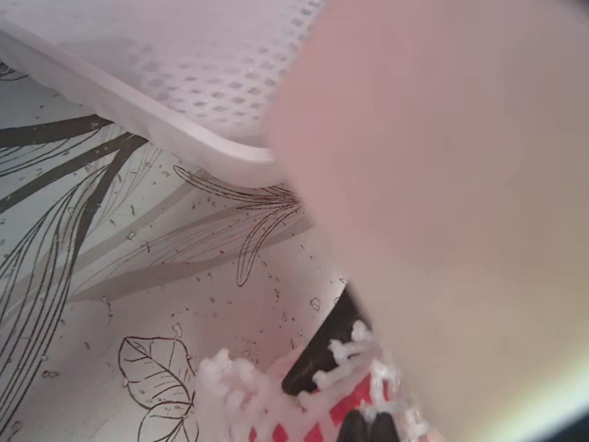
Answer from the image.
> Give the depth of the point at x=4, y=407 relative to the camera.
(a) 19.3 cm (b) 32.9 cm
(a) 19.3 cm
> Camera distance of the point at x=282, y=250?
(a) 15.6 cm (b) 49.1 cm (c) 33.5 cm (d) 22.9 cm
(d) 22.9 cm
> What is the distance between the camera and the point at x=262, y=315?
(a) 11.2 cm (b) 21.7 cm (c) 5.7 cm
(b) 21.7 cm
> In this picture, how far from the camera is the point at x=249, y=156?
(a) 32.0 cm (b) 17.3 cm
(b) 17.3 cm
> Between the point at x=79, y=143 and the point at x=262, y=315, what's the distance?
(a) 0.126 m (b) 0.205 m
(a) 0.126 m
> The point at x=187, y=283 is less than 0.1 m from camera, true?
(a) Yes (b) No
(b) No
